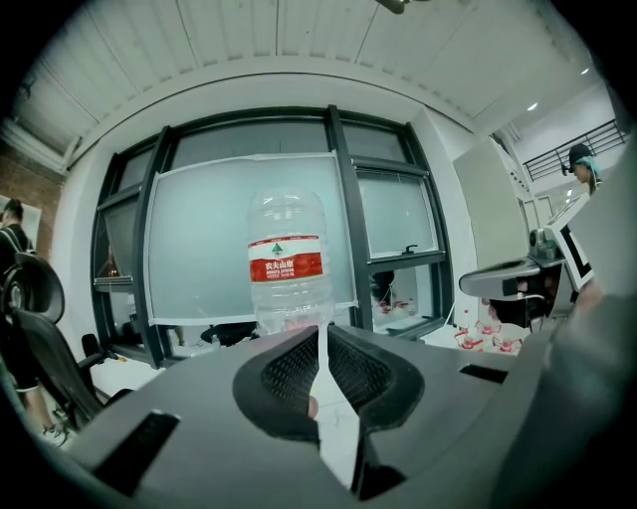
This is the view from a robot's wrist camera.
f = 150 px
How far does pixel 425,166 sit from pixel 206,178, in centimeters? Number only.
197.1

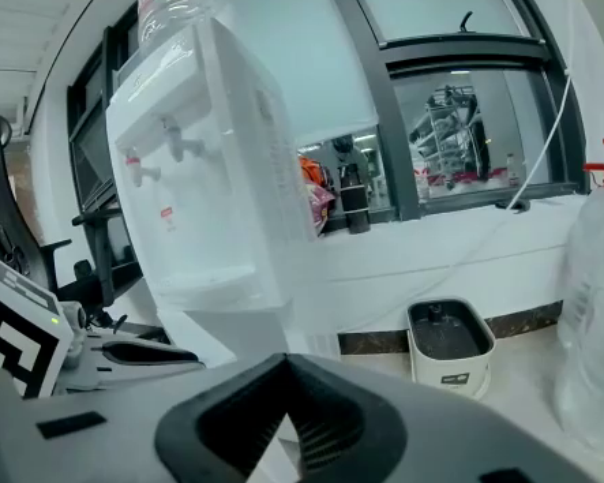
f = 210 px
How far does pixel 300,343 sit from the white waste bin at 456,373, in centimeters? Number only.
32.0

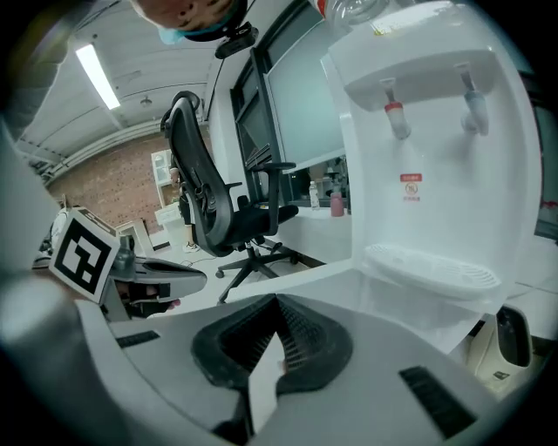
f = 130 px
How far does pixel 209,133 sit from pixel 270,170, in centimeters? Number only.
306.6

